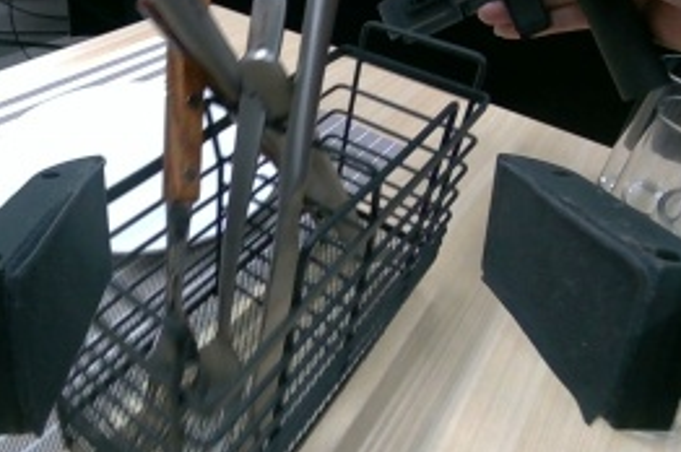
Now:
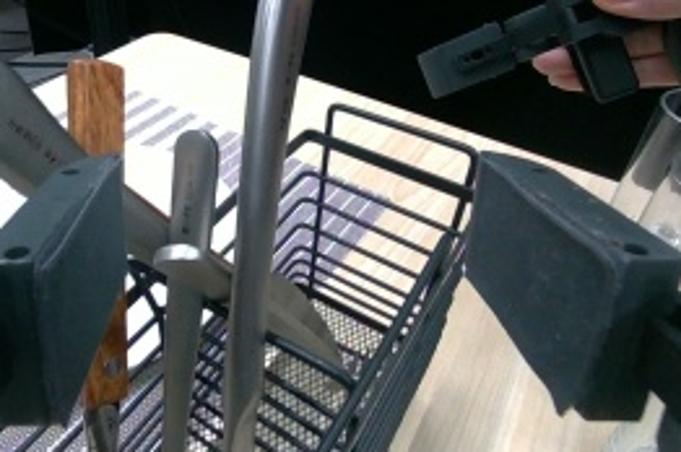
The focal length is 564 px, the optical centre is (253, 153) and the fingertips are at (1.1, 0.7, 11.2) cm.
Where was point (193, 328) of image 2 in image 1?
[255, 142]
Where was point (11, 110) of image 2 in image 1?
out of view
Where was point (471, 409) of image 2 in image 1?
[469, 307]
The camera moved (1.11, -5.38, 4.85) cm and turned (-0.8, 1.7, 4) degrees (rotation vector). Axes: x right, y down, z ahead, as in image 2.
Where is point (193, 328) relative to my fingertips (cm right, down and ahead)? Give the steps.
In image 1: (255, 142)
Lens distortion: small
Without the rotation = (255, 142) rotated by (0.8, -1.7, -4) degrees = (237, 135)
Shift in y = 135 − 328 = -193 px
Pixels from centre = 135 − 153 = -18 px
Depth = (focal length × move down − pixels from centre × move ahead) / shift = (564 × (-5.38) − (-18) × 4.85) / (-193) = (-3034.32 − (-87.3)) / (-193) = -2947.02 / (-193) = 15.3 cm
Right of the camera = (x − centre x) × depth / focal length = (193 − 253) × 15.3 / 564 = -1.6 cm
Down from the camera = (y − centre y) × depth / focal length = (328 − 153) × 15.3 / 564 = 4.7 cm
From the fingertips = (right, down, depth) − fingertips = (-1.6, 4.7, 15.3) − (1.1, 0.7, 11.2) = (-2.7, 4.0, 4.1) cm
Is that point where the fingertips would close? no
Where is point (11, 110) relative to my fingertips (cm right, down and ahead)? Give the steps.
In image 1: out of view, so can't triangulate
Estimated depth ≈ 10.9 cm
Right of the camera = (x − centre x) × depth / focal length = (11 − 253) × 10.9 / 564 = -4.7 cm
Down from the camera = (y − centre y) × depth / focal length = (110 − 153) × 10.9 / 564 = -0.8 cm
From the fingertips = (right, down, depth) − fingertips = (-4.7, -0.8, 10.9) − (1.1, 0.7, 11.2) = (-5.8, -1.5, -0.3) cm
Is that point where the fingertips would close? no
